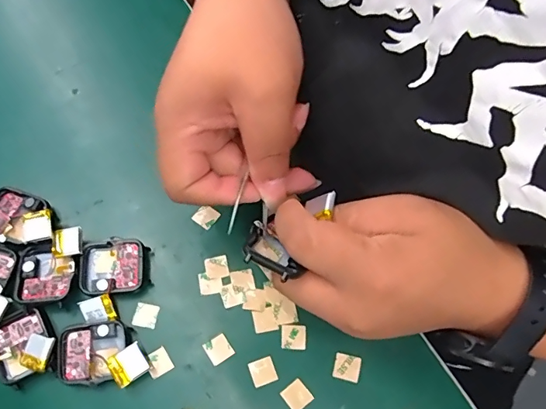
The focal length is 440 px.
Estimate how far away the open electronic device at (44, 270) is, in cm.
29.4
